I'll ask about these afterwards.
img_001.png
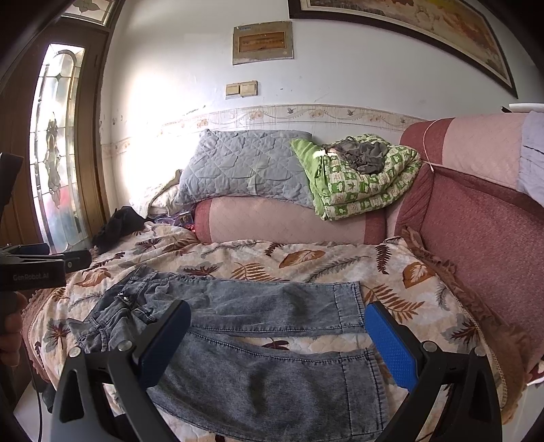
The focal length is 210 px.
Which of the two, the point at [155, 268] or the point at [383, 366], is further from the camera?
point at [155, 268]

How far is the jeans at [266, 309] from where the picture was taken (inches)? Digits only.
17.0

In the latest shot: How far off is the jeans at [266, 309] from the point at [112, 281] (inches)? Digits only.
19.3

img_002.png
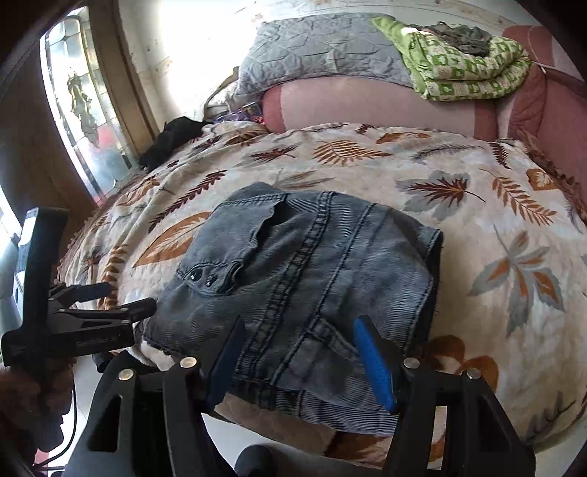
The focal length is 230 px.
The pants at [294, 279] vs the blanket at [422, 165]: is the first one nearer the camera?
Yep.

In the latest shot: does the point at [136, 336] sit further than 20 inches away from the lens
Nope.

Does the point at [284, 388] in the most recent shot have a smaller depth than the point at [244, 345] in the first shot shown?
Yep.

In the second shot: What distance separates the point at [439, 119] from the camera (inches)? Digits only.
18.4

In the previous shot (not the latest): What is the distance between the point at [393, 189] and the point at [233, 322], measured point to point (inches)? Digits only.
27.4

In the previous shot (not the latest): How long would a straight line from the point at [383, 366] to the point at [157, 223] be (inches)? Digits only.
39.2

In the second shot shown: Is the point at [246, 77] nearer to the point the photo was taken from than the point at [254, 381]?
Nope.

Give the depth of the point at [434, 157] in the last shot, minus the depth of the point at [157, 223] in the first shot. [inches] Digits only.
-20.1

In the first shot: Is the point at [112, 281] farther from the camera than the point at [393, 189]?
Nope.

